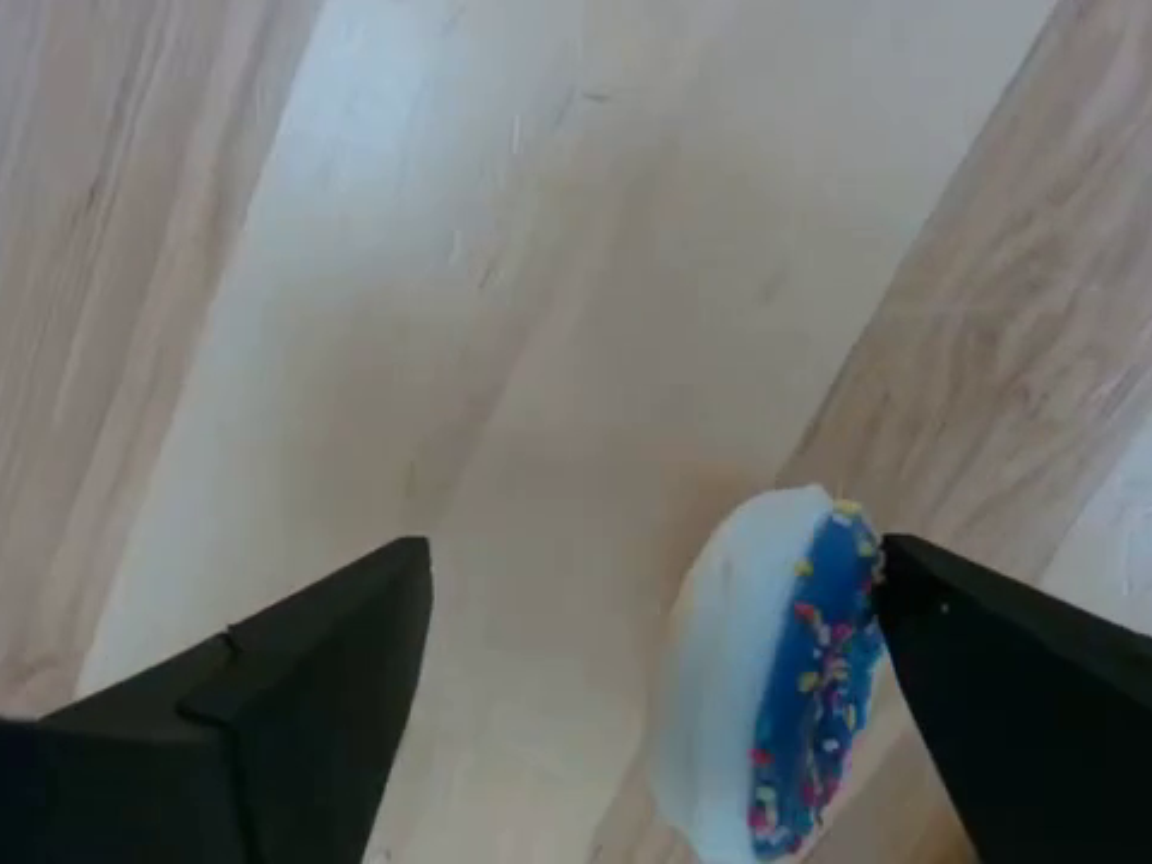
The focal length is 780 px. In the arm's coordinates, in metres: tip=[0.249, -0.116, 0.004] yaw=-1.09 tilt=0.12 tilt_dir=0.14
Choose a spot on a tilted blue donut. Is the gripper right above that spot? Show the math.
Tilted blue donut: at (790, 685)
Where the gripper would land: (651, 546)
Offset right in the picture ≈ 0.015 m
Offset up in the picture ≈ -0.009 m
Picture right, in the arm's axes = (cos(yaw), sin(yaw)) = (cos(-1.09), sin(-1.09)) = (0.462, -0.887)
Picture up, in the arm's axes = (-sin(yaw), cos(yaw)) = (0.887, 0.462)
Move = offset right · picture right + offset up · picture up = 0.015 · (0.462, -0.887) + (-0.009) · (0.887, 0.462) = (-0.001, -0.017) m
Goal = tip + move = (0.249, -0.116) + (-0.001, -0.017) = (0.248, -0.133) m
Distance to move = √((-0.001)² + (-0.017)²) = 0.017 m
Lined up (within 0.02 m)? 0.017 < 0.02, so yes
